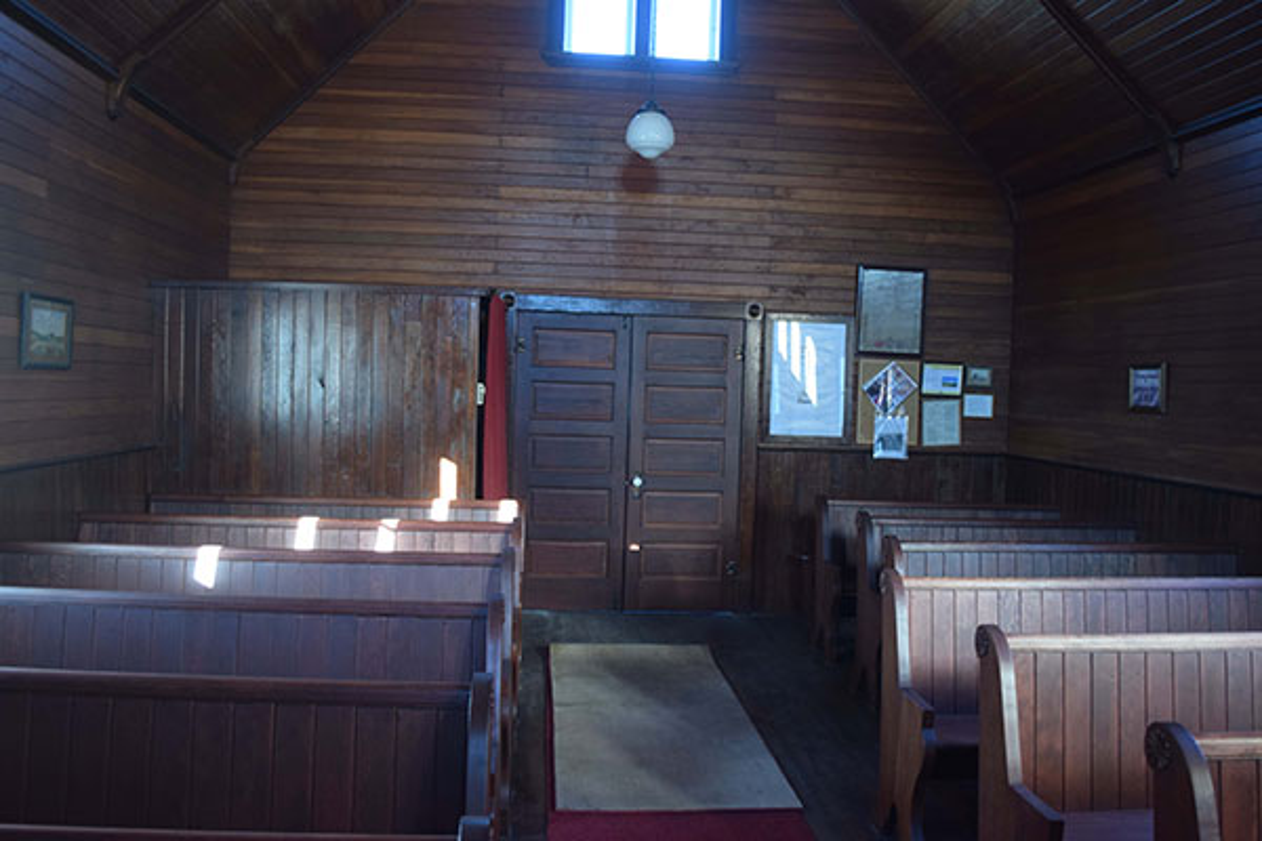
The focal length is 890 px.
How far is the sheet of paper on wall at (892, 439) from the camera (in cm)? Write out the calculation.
Endpoints: (890, 415), (890, 459)
Physical size ≈ 35.8 cm
Size in the image = 459 - 415 = 44 px
Distance = focal length · physical size / size in the image = 890 · 35.8 / 44 = 724.1 cm
